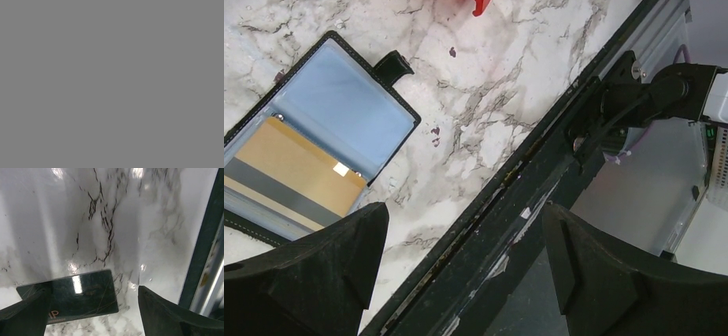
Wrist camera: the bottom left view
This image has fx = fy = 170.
> Test item: indicate whether the dark glossy card at <78, 293> is located left or right of the gripper.
Left.
